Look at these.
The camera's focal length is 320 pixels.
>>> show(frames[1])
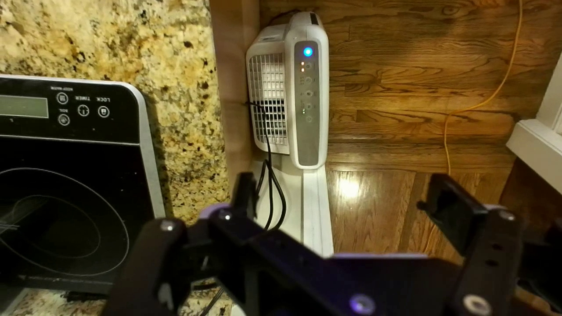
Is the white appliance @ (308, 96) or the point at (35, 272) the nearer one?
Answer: point at (35, 272)
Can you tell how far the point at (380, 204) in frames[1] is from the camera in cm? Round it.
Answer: 170
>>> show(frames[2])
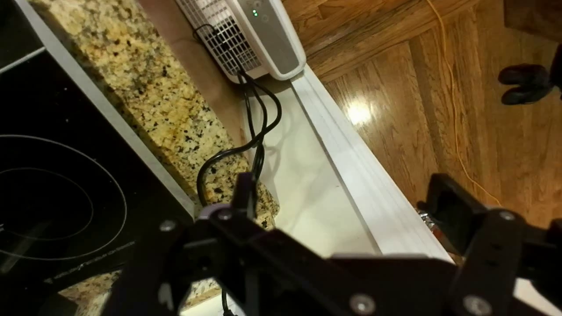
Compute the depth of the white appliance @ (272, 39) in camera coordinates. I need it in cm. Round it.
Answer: 88
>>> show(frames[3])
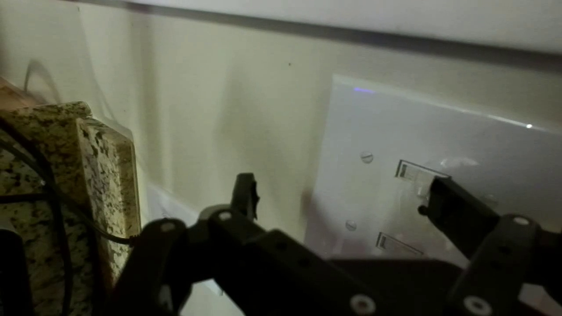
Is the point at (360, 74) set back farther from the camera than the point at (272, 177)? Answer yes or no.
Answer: no
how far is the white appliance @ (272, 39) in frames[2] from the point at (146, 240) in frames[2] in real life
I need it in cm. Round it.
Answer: 85
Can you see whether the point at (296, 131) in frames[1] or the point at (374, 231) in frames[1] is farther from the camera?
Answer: point at (374, 231) in frames[1]
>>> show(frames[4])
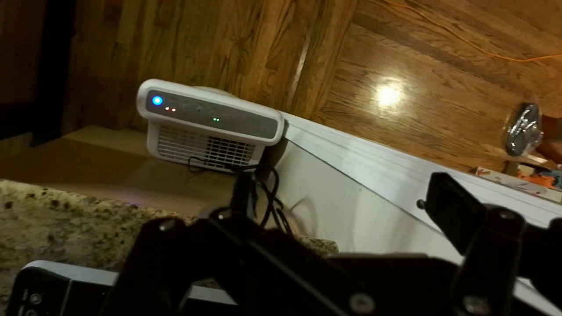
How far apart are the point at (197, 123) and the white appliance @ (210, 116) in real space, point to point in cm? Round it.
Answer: 4
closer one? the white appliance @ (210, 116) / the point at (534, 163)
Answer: white appliance @ (210, 116)
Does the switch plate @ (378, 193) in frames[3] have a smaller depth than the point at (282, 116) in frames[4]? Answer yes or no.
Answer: yes
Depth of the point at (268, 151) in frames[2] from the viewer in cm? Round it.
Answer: 76
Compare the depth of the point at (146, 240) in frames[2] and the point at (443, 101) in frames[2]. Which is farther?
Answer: point at (443, 101) in frames[2]
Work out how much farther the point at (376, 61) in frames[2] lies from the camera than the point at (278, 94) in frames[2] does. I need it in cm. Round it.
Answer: 52
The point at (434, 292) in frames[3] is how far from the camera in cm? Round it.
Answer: 8
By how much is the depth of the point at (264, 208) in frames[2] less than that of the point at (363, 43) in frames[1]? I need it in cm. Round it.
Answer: 73
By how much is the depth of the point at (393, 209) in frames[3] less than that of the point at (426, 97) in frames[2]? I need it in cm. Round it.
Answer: 147
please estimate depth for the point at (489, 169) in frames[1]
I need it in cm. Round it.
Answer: 155
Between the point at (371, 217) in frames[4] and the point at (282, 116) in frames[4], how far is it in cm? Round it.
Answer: 55
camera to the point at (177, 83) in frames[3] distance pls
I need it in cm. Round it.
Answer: 28
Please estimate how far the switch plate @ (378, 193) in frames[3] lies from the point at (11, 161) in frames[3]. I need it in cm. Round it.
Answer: 40
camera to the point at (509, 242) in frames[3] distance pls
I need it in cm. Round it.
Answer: 9
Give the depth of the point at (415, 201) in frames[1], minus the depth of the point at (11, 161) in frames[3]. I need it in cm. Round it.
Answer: 131
